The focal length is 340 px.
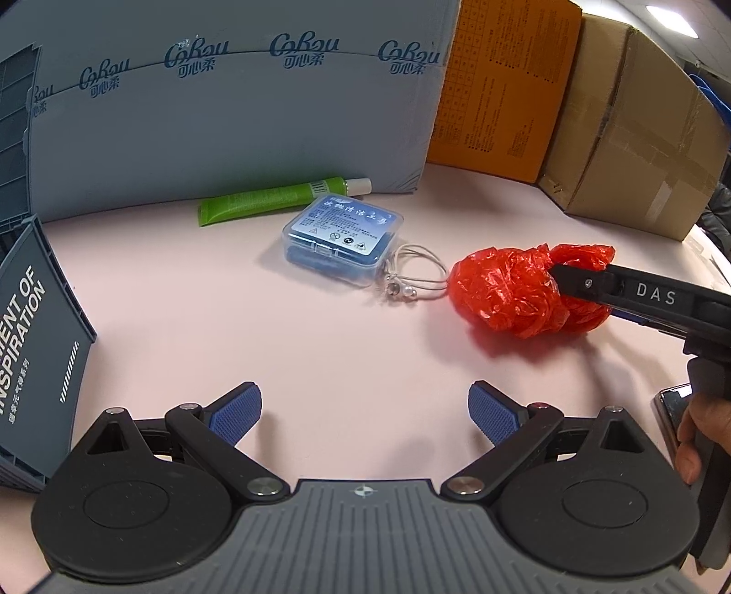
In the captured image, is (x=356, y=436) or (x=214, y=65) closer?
(x=356, y=436)

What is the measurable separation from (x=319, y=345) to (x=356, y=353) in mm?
22

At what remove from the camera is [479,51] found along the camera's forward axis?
0.303 metres

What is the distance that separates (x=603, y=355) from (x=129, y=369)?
1.068 feet

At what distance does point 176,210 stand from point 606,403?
0.383 meters

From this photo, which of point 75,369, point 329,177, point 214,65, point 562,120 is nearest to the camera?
point 75,369

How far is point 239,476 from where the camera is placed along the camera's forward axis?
0.063m

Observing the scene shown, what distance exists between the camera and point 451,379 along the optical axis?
18.8 centimetres

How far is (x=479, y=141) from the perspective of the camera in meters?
0.389

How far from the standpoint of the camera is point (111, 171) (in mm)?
234

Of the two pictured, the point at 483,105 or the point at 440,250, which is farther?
the point at 483,105

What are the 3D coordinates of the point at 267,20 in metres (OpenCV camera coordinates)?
(-0.074, -0.217, 0.184)

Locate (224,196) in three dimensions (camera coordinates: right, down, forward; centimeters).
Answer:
(-12.6, -9.8, 27.7)

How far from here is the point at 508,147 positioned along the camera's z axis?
39.2 centimetres

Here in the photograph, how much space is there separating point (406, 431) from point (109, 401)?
0.533 feet

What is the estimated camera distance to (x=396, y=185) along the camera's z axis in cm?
32.5

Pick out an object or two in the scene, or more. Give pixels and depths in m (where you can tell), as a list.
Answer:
- coiled white cord (413, 276)
- orange box (498, 92): 0.339 m
- brown carton (639, 137)
- blue-grey carton (229, 113): 0.233 m
- green tube (274, 201): 0.276 m
- pink desk (319, 347): 0.192 m

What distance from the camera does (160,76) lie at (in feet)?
0.625
